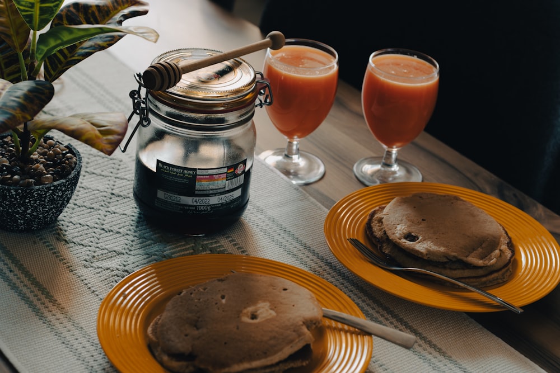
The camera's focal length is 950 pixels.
> In this picture, how far from the camera is the fork at (426,272)? Measure in meters. Answer in a sentence.
The depth is 0.856 m.
> How much further away from here is the wine glass at (299,102) than the jar wire clasp at (138,109)? Measure in meters. Tell me briefly.
Looks like 0.151 m.
> In this picture, how far from the camera is the pancake at (451,265)? Measure in meters. Answer in a sentence.
Its depth is about 0.860 m.
